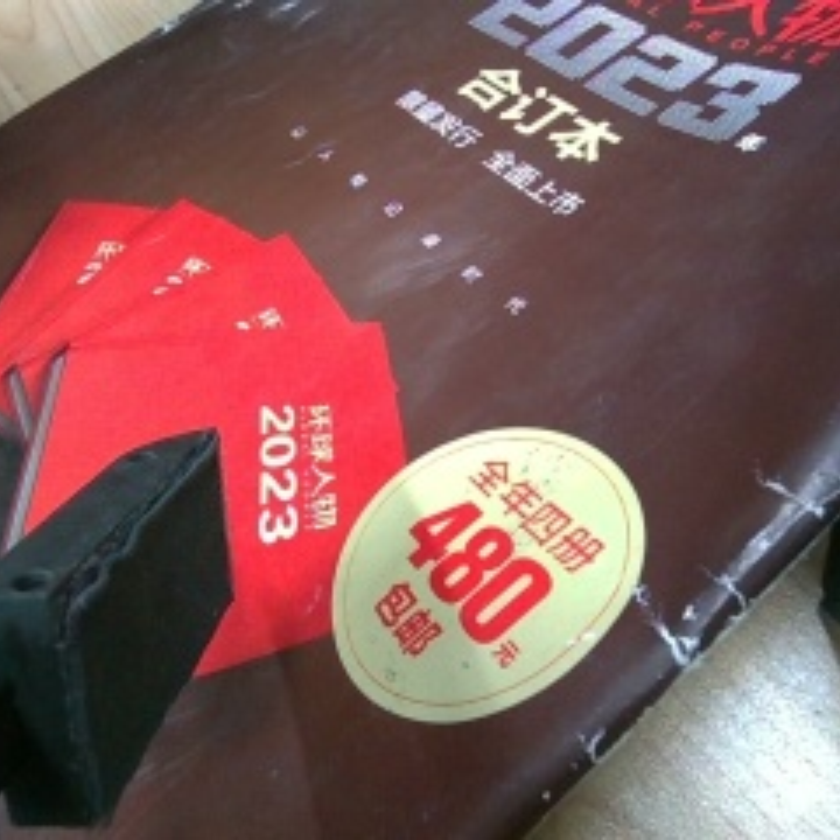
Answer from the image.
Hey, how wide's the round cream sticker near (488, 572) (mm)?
46 millimetres wide.

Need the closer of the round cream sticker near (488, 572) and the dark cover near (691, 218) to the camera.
The round cream sticker, it seems.

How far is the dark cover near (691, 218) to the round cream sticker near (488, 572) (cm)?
My estimate is 7.1 centimetres.

